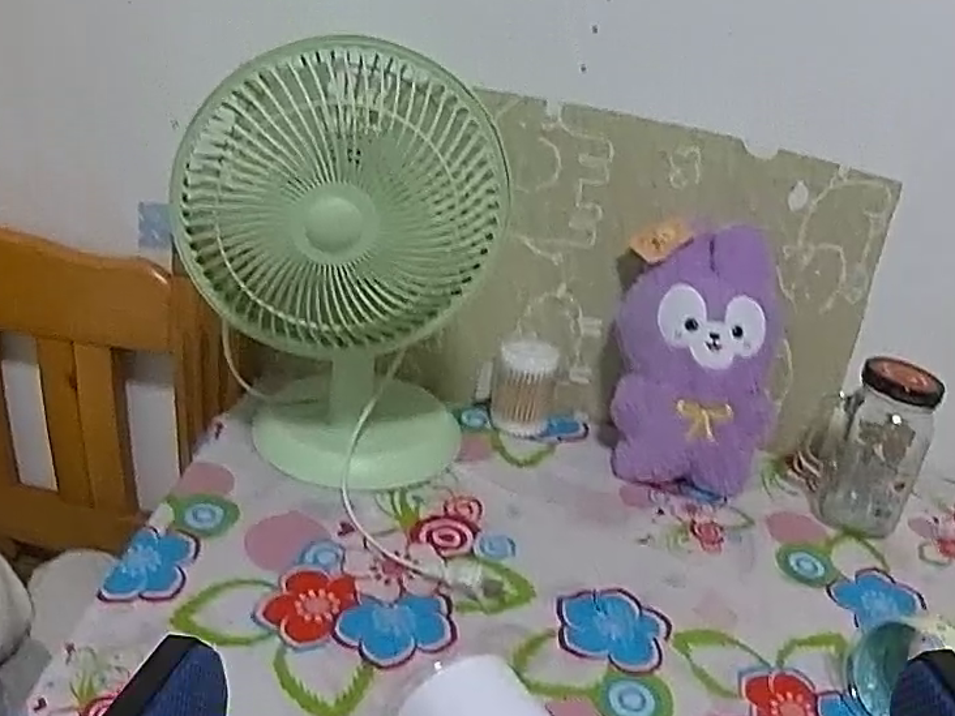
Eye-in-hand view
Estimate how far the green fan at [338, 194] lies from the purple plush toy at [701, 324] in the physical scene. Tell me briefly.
My estimate is 32 centimetres.
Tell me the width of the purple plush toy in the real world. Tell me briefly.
I'd put it at 12 centimetres.
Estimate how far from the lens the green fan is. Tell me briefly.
Around 45 centimetres.
